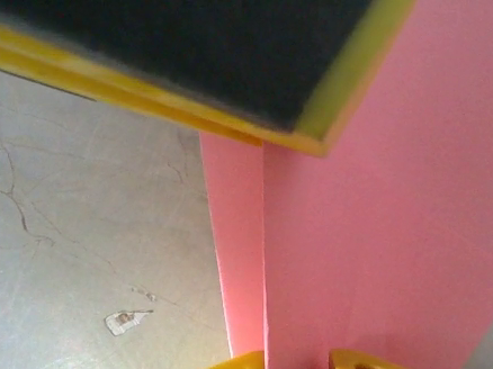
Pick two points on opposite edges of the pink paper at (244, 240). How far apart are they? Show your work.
Physical size ≈ 1.2 cm
Edge pixels: (215, 244), (263, 239)
Size in pixels = √((263 − 215)² + (244 − 239)²) = 48 px
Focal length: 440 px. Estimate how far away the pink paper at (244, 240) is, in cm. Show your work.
Depth = focal length × physical size / size in pixels = 440 × 1.2 / 48 = 11.0 cm
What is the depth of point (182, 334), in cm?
10.5
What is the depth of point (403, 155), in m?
0.11
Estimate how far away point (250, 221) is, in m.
0.11
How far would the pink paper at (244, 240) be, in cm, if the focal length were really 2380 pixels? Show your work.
Depth = focal length × physical size / size in pixels = 2380 × 1.2 / 48 = 59.5 cm
